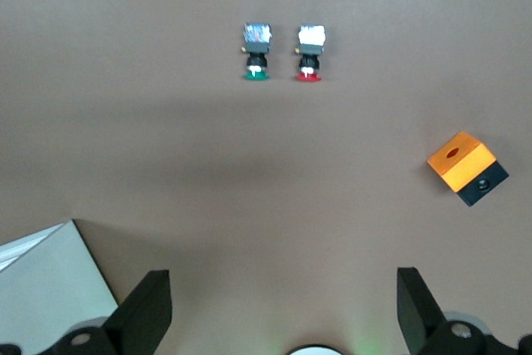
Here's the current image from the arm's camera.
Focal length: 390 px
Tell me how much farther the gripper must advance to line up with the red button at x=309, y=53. roughly 40.2 cm
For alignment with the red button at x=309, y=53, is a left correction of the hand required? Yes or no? no
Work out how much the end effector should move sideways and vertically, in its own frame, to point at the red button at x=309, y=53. right: 1.5 cm, up: 13.0 cm
